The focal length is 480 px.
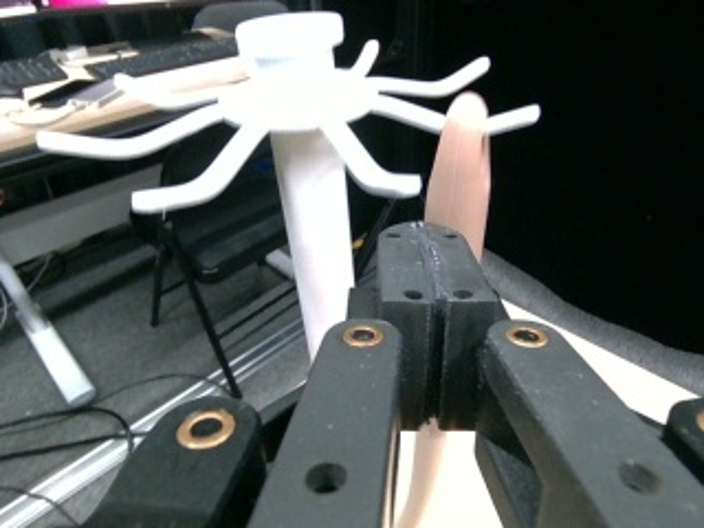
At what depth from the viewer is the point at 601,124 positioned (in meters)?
1.134

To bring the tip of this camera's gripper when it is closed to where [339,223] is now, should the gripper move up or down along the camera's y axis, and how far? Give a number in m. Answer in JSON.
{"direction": "up", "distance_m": 0.020}

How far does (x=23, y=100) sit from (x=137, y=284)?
807mm

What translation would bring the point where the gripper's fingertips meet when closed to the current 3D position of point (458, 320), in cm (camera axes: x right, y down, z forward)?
(0.1, 0.2, -3.0)

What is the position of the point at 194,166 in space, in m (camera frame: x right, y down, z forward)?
(-0.330, -0.207, 1.034)

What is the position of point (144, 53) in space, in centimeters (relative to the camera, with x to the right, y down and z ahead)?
(-59.0, -60.1, 140.0)

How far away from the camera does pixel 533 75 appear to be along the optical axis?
1207 millimetres

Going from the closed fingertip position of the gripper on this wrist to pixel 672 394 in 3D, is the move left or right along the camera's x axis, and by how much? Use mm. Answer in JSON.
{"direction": "right", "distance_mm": 361}

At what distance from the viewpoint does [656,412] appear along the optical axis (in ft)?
1.695

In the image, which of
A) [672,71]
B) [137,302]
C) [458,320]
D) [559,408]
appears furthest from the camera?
[137,302]

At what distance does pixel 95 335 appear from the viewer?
1581mm

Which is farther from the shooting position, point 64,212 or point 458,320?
point 64,212

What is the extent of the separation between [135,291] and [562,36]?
1562mm

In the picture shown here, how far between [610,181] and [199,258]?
104.7cm

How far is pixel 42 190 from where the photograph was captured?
151.4 centimetres

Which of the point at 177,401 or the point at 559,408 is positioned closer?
the point at 559,408

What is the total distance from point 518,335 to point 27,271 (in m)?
2.034

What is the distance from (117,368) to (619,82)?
5.093 ft

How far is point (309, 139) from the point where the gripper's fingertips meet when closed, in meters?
0.049

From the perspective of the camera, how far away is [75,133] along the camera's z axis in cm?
102.1

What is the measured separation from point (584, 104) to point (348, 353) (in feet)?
4.223

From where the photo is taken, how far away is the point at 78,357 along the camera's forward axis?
150.2 cm

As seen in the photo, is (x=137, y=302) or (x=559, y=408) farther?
(x=137, y=302)

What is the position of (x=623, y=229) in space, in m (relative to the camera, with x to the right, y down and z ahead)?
(0.721, -0.091, 1.215)

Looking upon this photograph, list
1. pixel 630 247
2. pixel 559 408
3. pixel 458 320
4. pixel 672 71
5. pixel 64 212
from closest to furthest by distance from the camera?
1. pixel 559 408
2. pixel 458 320
3. pixel 672 71
4. pixel 630 247
5. pixel 64 212

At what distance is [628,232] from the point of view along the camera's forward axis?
3.959 feet

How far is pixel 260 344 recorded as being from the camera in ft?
5.016
